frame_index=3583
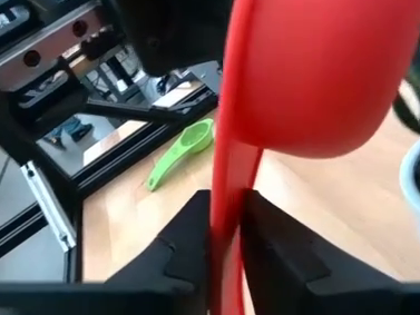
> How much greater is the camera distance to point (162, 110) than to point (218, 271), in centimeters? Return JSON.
{"value_cm": 49.6}
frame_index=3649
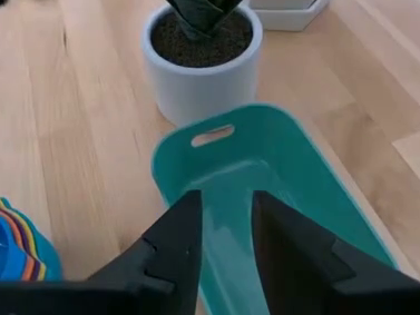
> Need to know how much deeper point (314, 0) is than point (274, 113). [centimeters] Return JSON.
{"value_cm": 10.5}
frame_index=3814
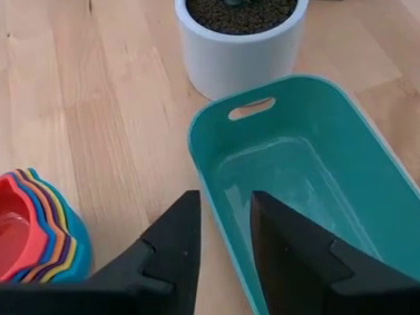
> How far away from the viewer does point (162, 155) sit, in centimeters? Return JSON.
{"value_cm": 27.9}
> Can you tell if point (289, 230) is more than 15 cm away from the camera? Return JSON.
{"value": false}
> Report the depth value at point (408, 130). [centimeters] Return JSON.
{"value_cm": 27.8}
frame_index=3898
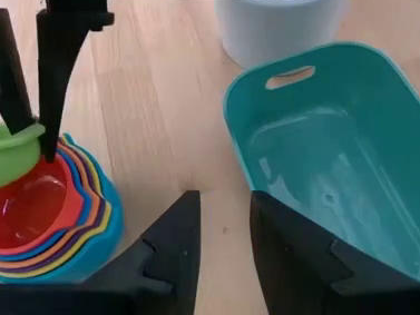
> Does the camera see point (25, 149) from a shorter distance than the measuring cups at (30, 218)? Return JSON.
{"value": true}
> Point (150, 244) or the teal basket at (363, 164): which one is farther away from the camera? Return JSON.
{"value": "teal basket at (363, 164)"}
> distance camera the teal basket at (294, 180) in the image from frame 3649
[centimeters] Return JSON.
{"value_cm": 27.0}
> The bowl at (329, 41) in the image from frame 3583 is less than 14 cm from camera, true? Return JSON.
{"value": true}
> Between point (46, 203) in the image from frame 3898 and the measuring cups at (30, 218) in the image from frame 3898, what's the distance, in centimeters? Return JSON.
{"value_cm": 1.2}
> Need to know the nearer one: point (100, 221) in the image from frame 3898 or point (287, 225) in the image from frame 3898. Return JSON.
{"value": "point (287, 225) in the image from frame 3898"}
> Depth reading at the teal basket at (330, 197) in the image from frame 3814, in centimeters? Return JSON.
{"value_cm": 25.4}
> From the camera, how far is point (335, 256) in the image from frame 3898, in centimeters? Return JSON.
{"value_cm": 6.7}
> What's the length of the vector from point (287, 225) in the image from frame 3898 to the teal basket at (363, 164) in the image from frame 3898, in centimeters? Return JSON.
{"value_cm": 18.6}
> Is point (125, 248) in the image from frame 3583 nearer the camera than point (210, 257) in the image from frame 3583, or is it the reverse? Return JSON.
{"value": "point (210, 257) in the image from frame 3583"}
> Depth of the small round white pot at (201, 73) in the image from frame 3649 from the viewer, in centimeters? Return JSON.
{"value_cm": 25.3}
